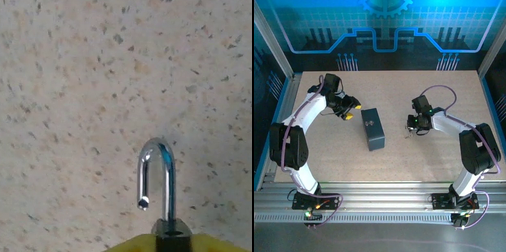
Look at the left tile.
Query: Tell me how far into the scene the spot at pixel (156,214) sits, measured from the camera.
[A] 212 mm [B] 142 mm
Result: B
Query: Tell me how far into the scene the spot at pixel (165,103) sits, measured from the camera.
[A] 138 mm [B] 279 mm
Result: A
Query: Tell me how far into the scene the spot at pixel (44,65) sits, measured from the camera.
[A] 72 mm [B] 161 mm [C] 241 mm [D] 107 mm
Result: B
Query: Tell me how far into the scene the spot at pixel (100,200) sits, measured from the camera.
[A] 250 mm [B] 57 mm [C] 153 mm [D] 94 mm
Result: C
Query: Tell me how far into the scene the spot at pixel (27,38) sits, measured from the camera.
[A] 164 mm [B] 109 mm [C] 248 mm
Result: A
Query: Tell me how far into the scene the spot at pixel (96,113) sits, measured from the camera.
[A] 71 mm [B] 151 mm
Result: B
